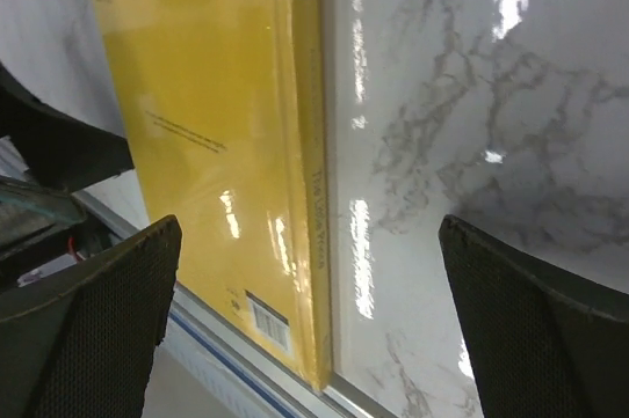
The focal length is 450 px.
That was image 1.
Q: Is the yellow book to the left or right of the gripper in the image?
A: Left.
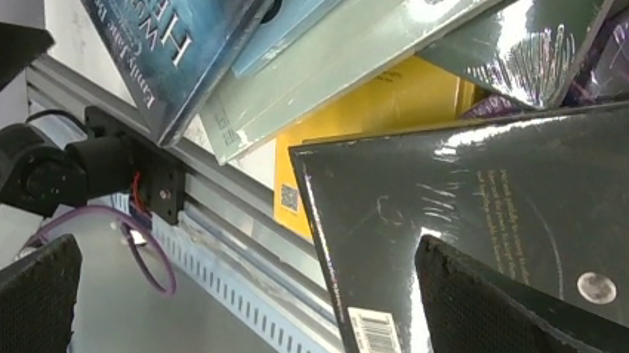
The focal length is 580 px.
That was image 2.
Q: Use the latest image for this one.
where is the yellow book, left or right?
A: Right.
